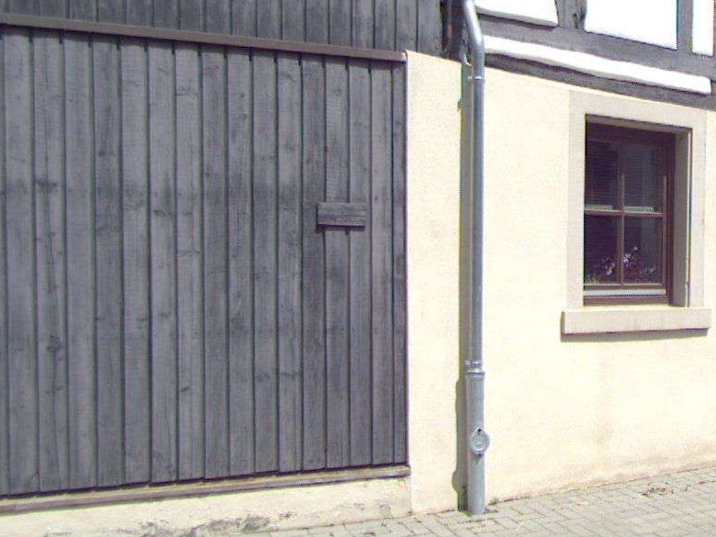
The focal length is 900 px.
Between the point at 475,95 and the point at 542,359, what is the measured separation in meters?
1.62

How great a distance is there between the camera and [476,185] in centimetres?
535

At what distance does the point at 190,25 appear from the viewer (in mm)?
5022

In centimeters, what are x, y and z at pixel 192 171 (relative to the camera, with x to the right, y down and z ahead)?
(-82, -48, 497)

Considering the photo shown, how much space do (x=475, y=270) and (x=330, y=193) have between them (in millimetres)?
933

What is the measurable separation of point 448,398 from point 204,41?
2.28 metres

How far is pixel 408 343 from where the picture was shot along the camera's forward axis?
17.1 ft

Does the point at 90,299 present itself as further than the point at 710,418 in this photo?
No

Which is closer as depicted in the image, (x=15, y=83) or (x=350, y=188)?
(x=15, y=83)

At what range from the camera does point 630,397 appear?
5861 mm

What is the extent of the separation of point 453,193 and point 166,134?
5.12 feet

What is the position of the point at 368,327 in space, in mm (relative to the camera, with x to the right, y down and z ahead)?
(73, 316, 5141)

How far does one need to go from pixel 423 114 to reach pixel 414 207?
0.52 meters

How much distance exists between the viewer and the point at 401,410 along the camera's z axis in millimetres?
5171

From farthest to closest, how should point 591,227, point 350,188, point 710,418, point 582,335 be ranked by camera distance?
point 591,227
point 710,418
point 582,335
point 350,188

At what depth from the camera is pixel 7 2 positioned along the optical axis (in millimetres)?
4936

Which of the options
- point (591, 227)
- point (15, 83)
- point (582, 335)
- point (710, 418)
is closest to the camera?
point (15, 83)

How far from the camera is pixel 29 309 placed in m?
4.85

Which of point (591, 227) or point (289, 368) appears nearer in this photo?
point (289, 368)

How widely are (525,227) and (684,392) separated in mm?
1724

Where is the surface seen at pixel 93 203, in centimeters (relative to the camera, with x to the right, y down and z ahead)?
(-128, -31, 490)

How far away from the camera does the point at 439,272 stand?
5.30 metres

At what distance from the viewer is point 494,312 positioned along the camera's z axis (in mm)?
5432
